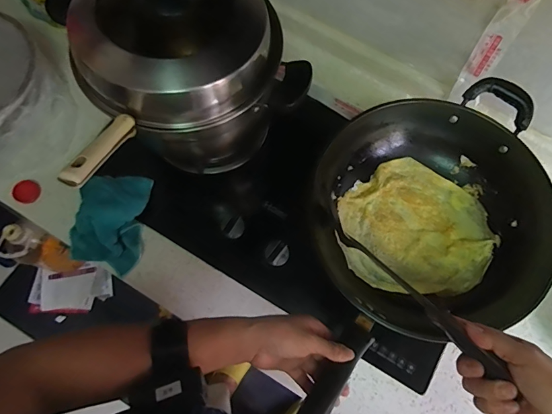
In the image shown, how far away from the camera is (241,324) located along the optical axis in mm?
427

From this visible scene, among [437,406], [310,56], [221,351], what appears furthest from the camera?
[310,56]

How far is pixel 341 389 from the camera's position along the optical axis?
0.434m

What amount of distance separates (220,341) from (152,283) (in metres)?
0.278

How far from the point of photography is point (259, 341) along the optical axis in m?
0.421

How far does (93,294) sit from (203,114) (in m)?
1.214

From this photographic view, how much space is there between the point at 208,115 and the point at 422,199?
1.215ft

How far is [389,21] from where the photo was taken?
67.4cm

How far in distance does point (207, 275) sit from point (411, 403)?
0.387 meters

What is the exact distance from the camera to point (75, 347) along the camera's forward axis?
15.12 inches

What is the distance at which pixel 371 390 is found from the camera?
601 millimetres

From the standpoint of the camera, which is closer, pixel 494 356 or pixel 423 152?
pixel 494 356

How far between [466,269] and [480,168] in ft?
0.555

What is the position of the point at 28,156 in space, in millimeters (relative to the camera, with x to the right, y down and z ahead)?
(-452, -93, 723)

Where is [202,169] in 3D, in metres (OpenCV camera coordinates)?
(-0.133, -0.069, 0.705)

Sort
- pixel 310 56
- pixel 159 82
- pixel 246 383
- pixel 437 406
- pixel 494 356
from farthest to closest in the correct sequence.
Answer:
pixel 246 383
pixel 310 56
pixel 437 406
pixel 159 82
pixel 494 356

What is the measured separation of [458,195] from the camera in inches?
24.74

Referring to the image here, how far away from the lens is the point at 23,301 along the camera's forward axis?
1.483 m

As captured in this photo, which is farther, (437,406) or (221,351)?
(437,406)

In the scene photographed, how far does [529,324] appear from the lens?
2.083 ft

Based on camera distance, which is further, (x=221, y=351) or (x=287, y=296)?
(x=287, y=296)

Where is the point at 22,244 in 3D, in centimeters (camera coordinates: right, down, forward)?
(-75.2, 11.1, 117.4)

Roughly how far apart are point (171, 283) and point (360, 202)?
34.2cm
